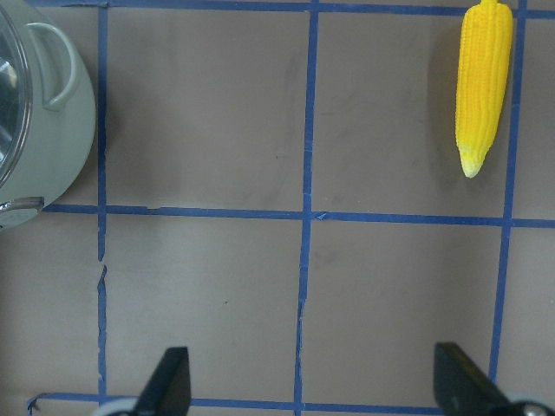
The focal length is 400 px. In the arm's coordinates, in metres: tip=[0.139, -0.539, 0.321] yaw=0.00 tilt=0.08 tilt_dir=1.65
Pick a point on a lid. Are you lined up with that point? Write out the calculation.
Lid: pixel (18, 84)
Spot straight below the gripper: (293, 250)
Error right in the picture: about -0.230 m
Error up in the picture: about 0.164 m
Picture right, in the arm's axes = (cos(yaw), sin(yaw)) = (cos(0.00), sin(0.00)) = (1.000, 0.000)
Picture up, in the arm's axes = (-sin(yaw), cos(yaw)) = (0.000, 1.000)
Move = error right * picture right + error up * picture up = -0.230 * (1.000, 0.000) + 0.164 * (0.000, 1.000) = (-0.230, 0.164) m
Goal = tip + move = (0.139, -0.539) + (-0.230, 0.164) = (-0.091, -0.375) m
Length of the move = sqrt((-0.230)^2 + 0.164^2) = 0.282 m
Lined up (within 0.02 m)? 0.282 >= 0.02, so no
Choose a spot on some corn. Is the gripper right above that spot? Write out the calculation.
Corn: pixel (486, 35)
Spot straight below the gripper: (293, 250)
Error right in the picture: about 0.204 m
Error up in the picture: about 0.228 m
Picture right, in the arm's axes = (cos(yaw), sin(yaw)) = (cos(0.00), sin(0.00)) = (1.000, 0.000)
Picture up, in the arm's axes = (-sin(yaw), cos(yaw)) = (0.000, 1.000)
Move = error right * picture right + error up * picture up = 0.204 * (1.000, 0.000) + 0.228 * (0.000, 1.000) = (0.204, 0.228) m
Goal = tip + move = (0.139, -0.539) + (0.204, 0.228) = (0.343, -0.311) m
Length of the move = sqrt(0.204^2 + 0.228^2) = 0.306 m
Lined up (within 0.02 m)? 0.306 >= 0.02, so no
